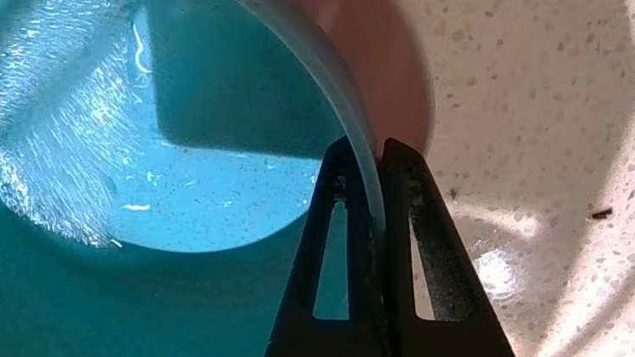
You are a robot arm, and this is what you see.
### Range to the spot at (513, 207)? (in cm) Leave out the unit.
21.2

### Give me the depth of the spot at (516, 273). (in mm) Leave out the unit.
226

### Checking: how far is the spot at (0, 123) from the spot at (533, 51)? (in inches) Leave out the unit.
6.8

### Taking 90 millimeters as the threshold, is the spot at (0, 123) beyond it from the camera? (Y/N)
Y

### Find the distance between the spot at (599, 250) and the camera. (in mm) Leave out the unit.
222

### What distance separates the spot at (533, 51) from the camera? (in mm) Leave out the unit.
187

